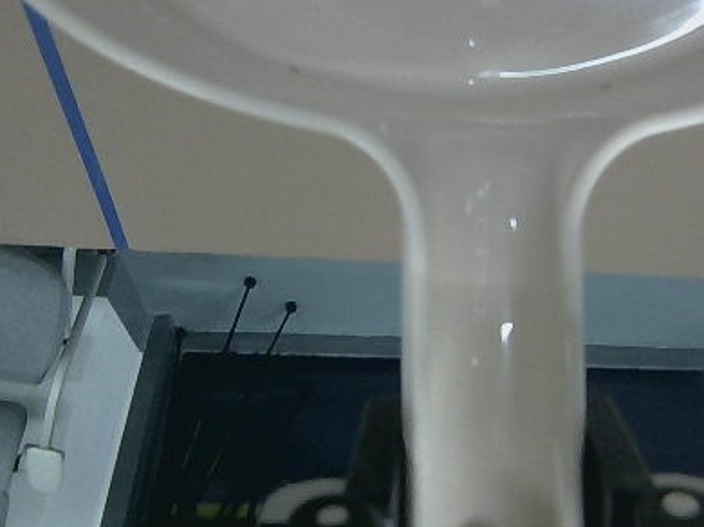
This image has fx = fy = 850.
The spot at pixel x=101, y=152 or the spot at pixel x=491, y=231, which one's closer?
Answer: The spot at pixel x=491, y=231.
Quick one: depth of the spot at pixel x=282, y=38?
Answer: 0.195m.
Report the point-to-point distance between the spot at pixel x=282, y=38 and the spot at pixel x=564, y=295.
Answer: 0.095m.
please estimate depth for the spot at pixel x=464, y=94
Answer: 0.171m.
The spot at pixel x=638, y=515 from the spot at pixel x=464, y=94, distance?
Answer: 0.095m.
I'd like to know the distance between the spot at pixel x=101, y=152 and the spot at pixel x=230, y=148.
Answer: 0.080m.
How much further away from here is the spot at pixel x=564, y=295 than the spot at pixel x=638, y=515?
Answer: 0.032m.
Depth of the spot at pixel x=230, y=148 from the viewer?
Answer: 0.524m.
